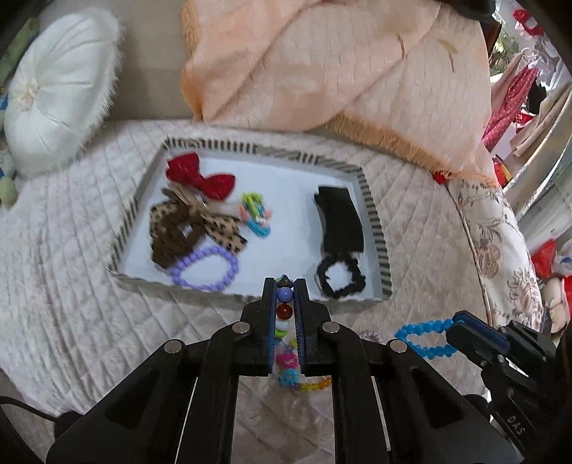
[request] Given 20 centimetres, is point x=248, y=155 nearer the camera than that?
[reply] No.
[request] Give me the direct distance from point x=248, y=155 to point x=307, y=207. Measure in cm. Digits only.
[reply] 12.5
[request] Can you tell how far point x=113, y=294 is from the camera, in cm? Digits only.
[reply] 19.7
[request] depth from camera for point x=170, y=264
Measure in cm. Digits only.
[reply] 22.0
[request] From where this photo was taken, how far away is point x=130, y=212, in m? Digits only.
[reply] 0.221
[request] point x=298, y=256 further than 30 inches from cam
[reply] No.
